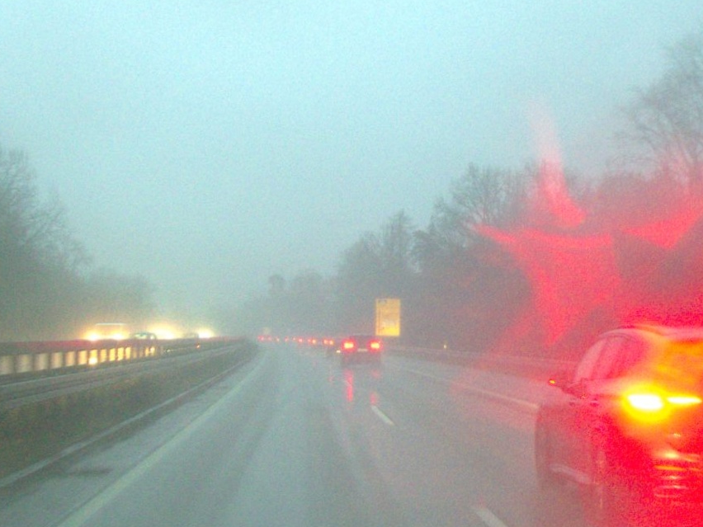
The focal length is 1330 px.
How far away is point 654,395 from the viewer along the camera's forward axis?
29.6 feet

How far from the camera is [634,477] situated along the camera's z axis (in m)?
8.93

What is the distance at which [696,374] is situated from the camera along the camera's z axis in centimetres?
919

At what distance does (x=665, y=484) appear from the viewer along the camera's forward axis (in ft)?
29.4

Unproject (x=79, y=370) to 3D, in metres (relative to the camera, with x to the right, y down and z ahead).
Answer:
(-4.99, 1.88, 24.32)

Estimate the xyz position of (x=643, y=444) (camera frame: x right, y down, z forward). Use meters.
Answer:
(2.02, 1.20, 9.20)

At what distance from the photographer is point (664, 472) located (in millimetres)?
9000

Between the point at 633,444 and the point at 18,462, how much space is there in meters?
7.45

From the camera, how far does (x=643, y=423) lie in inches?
358

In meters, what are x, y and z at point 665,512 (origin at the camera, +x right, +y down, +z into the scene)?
(2.12, 1.60, 8.95)

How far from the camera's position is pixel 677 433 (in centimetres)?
891

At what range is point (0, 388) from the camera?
57.1ft

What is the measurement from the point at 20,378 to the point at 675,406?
12.0 m

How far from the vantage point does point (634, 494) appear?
348 inches

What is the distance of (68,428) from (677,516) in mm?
11569
